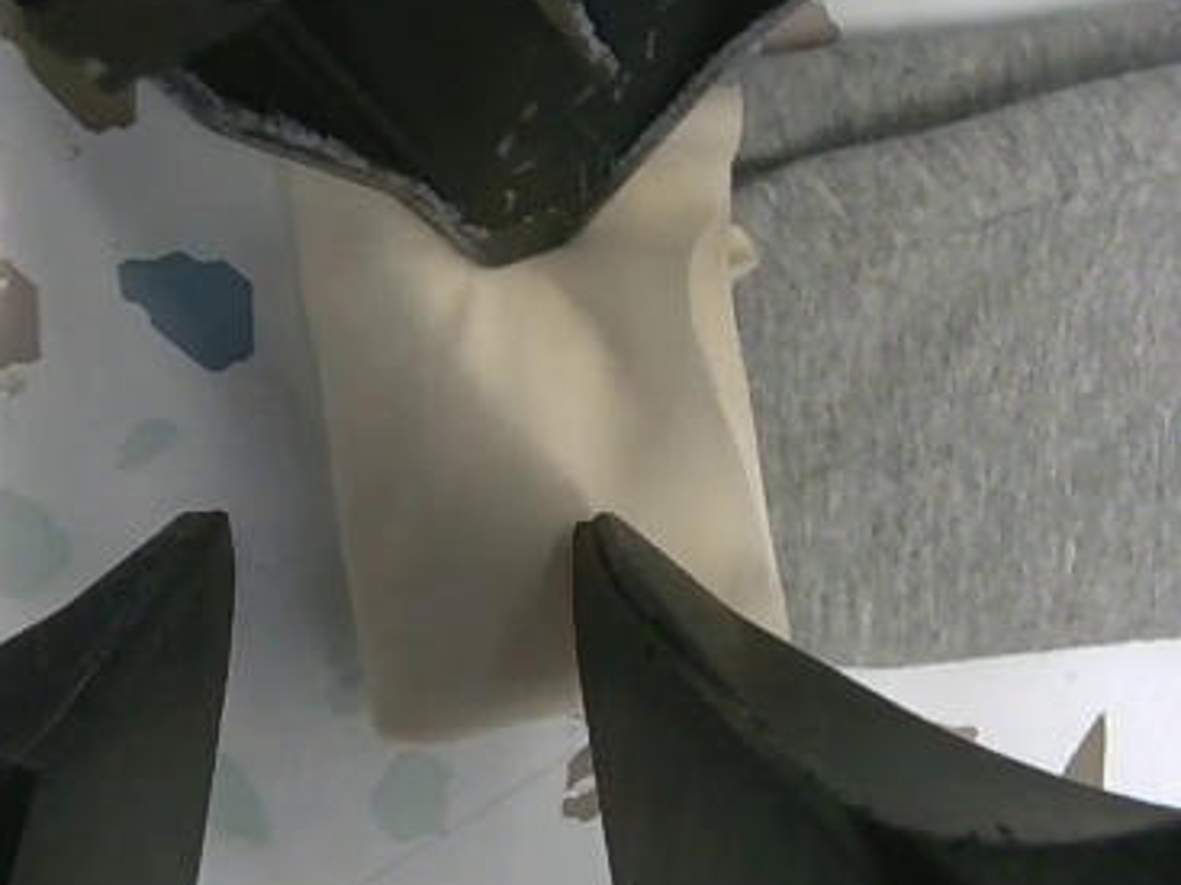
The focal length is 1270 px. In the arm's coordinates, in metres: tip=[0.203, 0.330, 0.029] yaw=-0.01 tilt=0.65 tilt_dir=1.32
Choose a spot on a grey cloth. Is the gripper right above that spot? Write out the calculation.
Grey cloth: at (1073, 300)
Where the gripper would land: (391, 526)
Error right in the picture: about 0.098 m
Error up in the picture: about 0.023 m
Picture right, in the arm's axes = (cos(yaw), sin(yaw)) = (cos(-0.01), sin(-0.01)) = (1.000, -0.010)
Picture up, in the arm's axes = (-sin(yaw), cos(yaw)) = (0.010, 1.000)
Move = error right * picture right + error up * picture up = 0.098 * (1.000, -0.010) + 0.023 * (0.010, 1.000) = (0.098, 0.022) m
New position = tip + move = (0.203, 0.330) + (0.098, 0.022) = (0.301, 0.352) m
Distance to move = sqrt(0.098^2 + 0.022^2) = 0.100 m
Lined up (within 0.02 m)? 0.100 >= 0.02, so no
